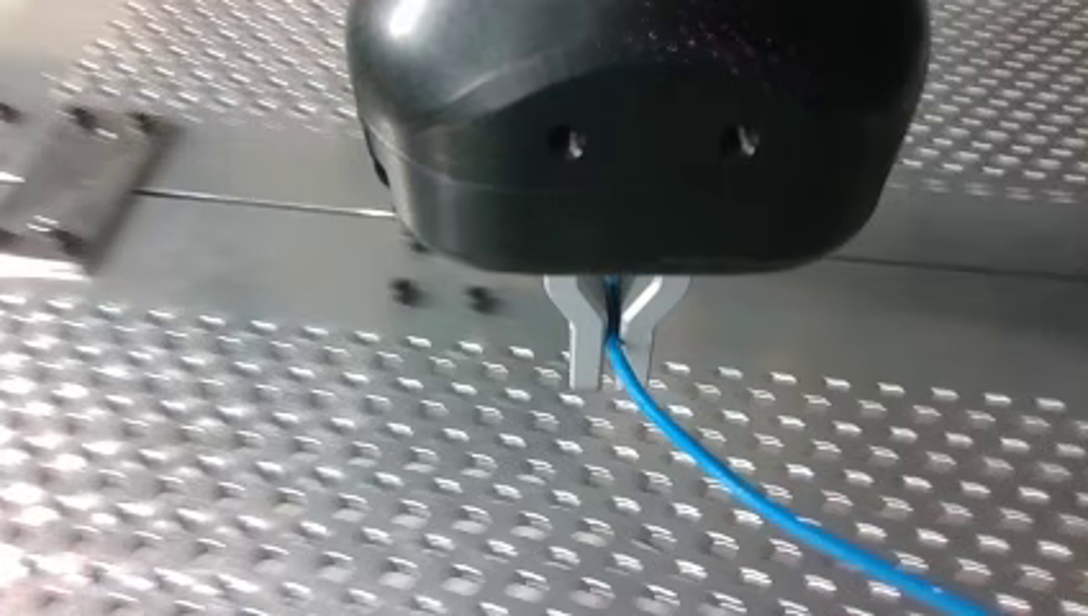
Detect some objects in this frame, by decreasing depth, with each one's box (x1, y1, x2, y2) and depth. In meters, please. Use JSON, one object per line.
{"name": "black screw", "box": [67, 108, 95, 131], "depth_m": 0.368}
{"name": "metal bracket", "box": [0, 108, 167, 275], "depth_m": 0.341}
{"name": "black screw", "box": [49, 228, 87, 257], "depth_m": 0.318}
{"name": "black screw", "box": [390, 277, 421, 305], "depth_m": 0.316}
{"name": "black screw", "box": [464, 285, 498, 313], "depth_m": 0.315}

